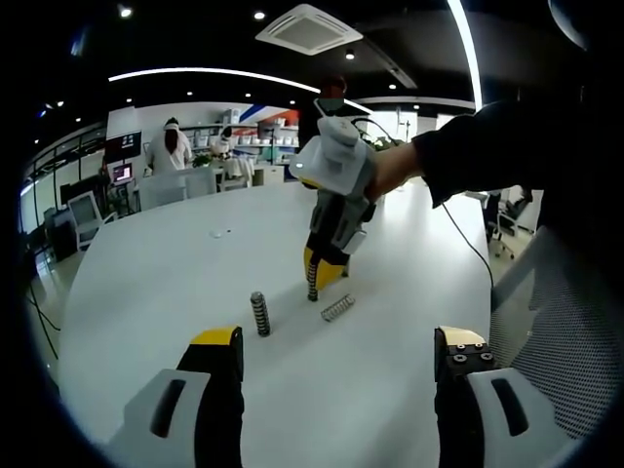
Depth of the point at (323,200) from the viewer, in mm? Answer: 257 millimeters
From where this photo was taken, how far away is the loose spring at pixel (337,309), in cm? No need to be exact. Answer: 26 centimeters
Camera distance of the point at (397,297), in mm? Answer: 294 millimeters
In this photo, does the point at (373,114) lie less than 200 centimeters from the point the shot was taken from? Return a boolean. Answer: False
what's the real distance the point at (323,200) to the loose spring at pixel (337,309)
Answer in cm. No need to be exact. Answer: 14 centimeters
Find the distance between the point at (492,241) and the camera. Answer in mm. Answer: 2712 millimeters
